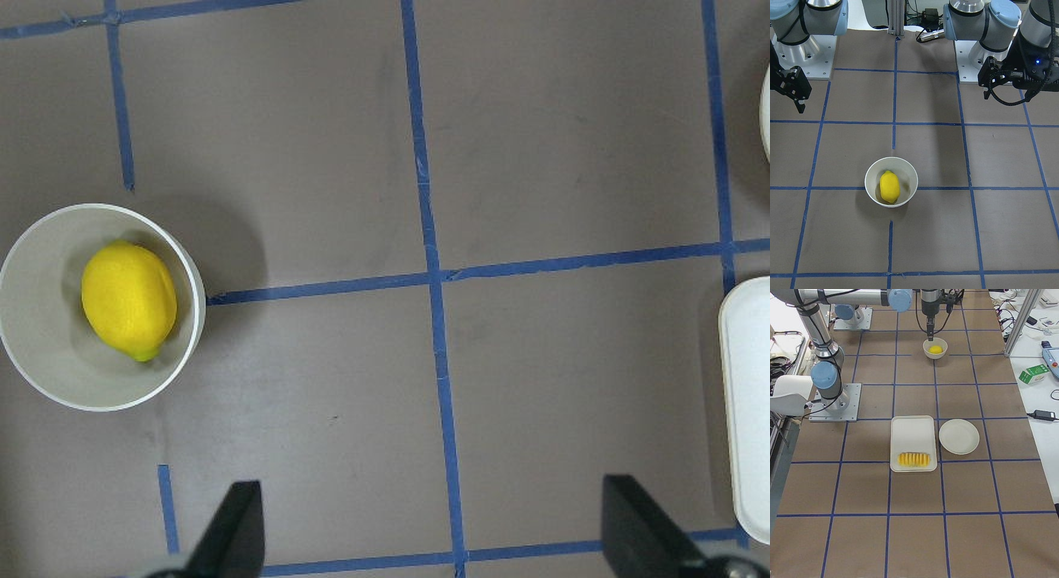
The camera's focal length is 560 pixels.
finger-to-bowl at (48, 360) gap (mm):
389
